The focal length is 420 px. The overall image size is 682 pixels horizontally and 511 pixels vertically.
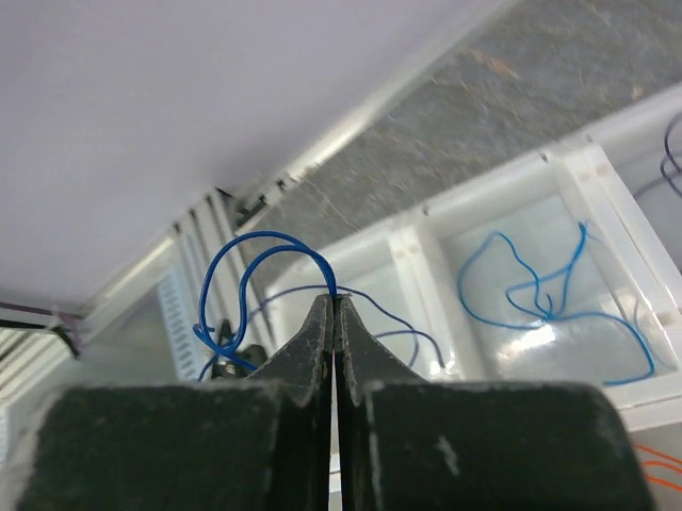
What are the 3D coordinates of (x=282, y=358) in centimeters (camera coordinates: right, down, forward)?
(-1.2, 2.2, 9.2)

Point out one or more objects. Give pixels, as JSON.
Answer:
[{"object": "blue cable", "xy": [282, 248]}]

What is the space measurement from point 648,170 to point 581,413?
1.114 ft

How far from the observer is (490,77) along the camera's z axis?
38.1 cm

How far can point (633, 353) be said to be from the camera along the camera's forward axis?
0.870ft

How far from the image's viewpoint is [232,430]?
0.03 meters

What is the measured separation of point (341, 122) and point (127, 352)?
38.9cm

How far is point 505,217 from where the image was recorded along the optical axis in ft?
1.08

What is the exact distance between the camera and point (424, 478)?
0.098 feet

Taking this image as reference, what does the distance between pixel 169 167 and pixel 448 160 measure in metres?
0.31

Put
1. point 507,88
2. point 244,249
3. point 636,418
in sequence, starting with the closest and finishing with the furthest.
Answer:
point 636,418, point 507,88, point 244,249

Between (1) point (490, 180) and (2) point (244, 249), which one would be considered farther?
(2) point (244, 249)

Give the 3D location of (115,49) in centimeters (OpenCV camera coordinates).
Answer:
(-19.1, -17.7, 35.2)

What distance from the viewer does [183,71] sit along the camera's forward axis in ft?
1.28

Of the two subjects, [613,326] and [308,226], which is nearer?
[613,326]

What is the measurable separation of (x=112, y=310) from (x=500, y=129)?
52.2 cm

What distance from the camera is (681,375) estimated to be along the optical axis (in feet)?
0.65

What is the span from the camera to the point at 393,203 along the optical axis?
0.39 metres
